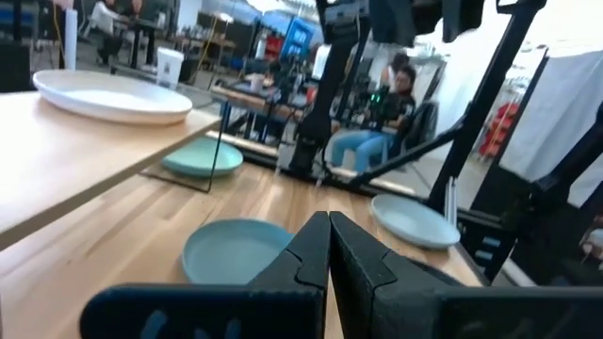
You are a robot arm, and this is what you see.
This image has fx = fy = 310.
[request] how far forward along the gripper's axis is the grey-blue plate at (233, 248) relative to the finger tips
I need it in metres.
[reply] 0.281 metres.
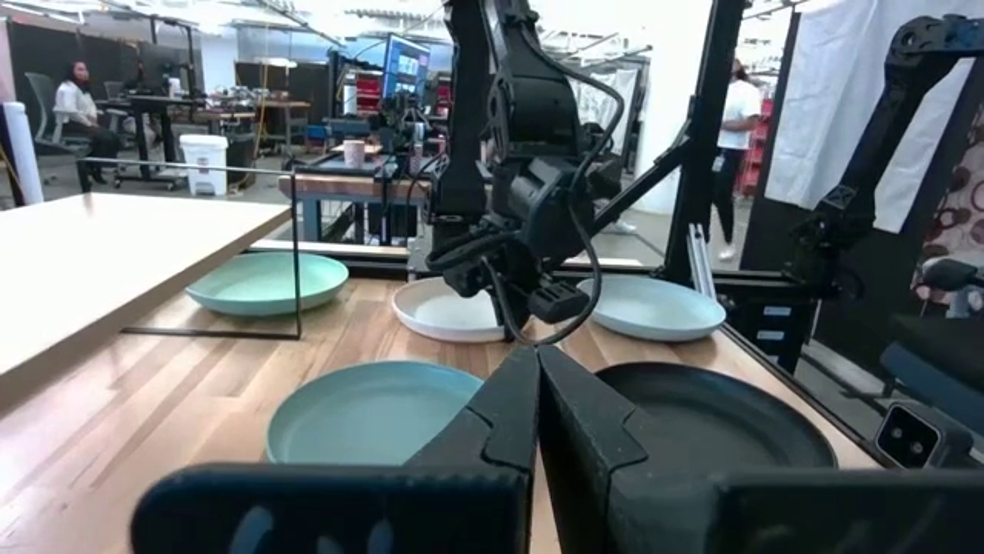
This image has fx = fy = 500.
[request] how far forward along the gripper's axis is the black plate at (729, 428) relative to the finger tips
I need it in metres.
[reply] 0.268 metres.
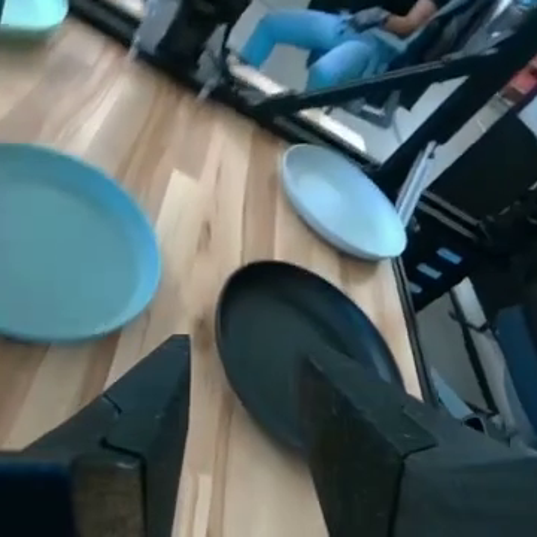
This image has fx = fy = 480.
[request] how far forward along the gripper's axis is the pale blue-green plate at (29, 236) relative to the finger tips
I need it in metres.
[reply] 0.264 metres.
